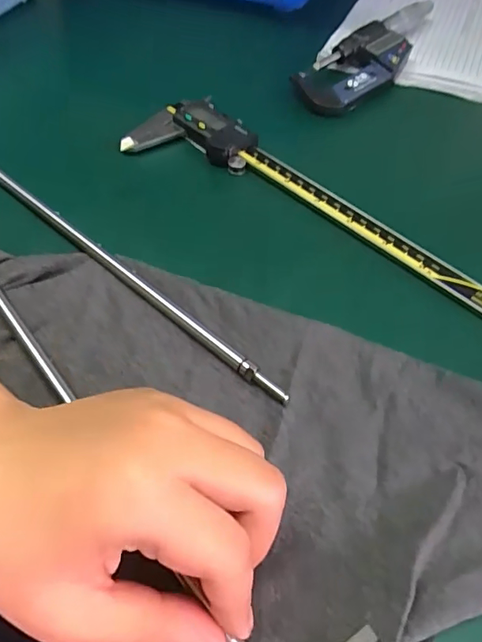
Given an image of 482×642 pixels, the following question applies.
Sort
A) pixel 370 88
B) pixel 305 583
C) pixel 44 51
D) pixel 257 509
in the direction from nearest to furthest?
1. pixel 257 509
2. pixel 305 583
3. pixel 370 88
4. pixel 44 51

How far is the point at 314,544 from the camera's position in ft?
0.65

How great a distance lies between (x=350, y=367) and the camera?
0.772ft

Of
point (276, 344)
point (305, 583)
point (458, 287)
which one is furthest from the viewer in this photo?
point (458, 287)

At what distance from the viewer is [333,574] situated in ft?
0.62

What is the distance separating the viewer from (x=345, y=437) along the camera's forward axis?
22.0cm

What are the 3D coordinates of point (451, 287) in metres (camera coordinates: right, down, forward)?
(0.115, -0.019, 0.268)

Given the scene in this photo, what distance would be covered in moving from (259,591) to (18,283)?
19.1cm

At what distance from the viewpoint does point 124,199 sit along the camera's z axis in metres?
0.55

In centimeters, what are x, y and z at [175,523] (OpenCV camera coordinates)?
(-1.9, 5.9, 14.9)

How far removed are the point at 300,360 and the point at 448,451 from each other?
0.07 meters

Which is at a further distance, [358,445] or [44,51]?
[44,51]

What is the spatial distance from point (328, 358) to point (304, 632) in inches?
4.34

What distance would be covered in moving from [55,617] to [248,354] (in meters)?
0.12

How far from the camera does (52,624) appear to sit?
0.515 feet

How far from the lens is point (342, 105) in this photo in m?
0.36

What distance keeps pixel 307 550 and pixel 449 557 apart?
54 mm

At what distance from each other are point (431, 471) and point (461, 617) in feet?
0.17

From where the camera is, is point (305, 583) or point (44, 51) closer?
point (305, 583)

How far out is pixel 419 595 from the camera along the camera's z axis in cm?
17.8

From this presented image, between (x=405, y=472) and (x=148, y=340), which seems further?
(x=148, y=340)

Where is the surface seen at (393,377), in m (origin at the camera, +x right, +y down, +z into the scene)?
(0.072, 0.027, 0.233)

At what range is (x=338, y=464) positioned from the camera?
0.697 ft
